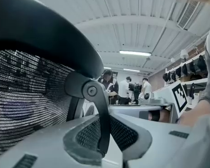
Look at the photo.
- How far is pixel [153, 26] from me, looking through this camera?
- 1.29 m.
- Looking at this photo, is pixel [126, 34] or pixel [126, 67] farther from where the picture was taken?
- Pixel [126, 67].
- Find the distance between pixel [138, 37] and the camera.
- 1.91 m.
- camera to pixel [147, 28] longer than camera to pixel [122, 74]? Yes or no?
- No.
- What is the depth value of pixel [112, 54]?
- 3.50 m.
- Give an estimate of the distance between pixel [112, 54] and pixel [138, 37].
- 1.77 m.
